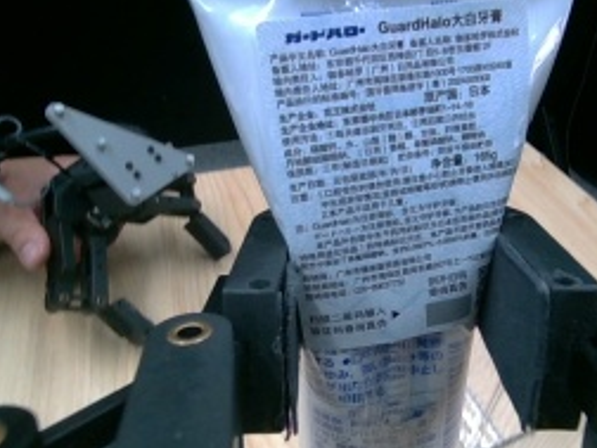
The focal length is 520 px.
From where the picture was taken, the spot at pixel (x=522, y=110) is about eight centimetres away.
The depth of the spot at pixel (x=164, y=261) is forty-three centimetres.
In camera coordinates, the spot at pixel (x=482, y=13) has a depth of seven centimetres.
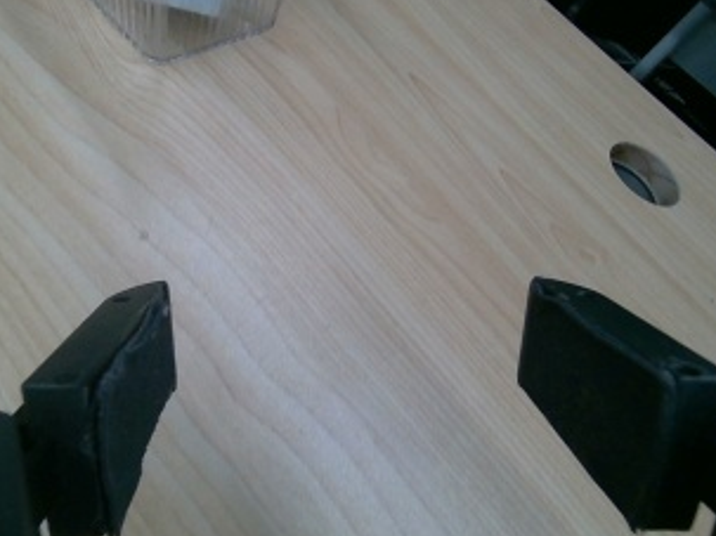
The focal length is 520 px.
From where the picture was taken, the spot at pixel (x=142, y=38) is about twenty-two centimetres away.
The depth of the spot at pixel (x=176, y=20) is twenty-two centimetres.
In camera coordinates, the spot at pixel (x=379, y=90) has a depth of twenty-eight centimetres.
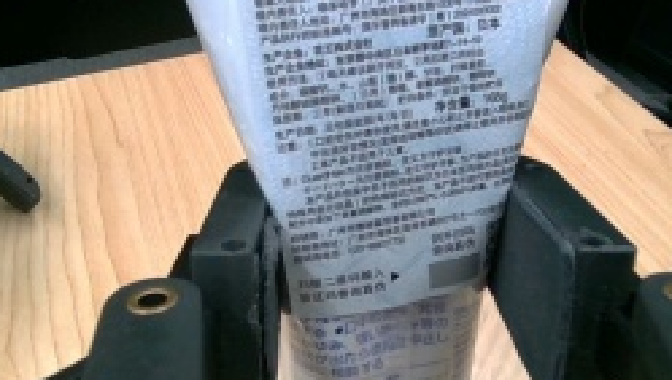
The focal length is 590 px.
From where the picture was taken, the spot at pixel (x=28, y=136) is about thirty-six centimetres away.
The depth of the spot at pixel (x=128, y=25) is one hundred twenty-eight centimetres.
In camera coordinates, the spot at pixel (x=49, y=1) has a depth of one hundred eighteen centimetres.
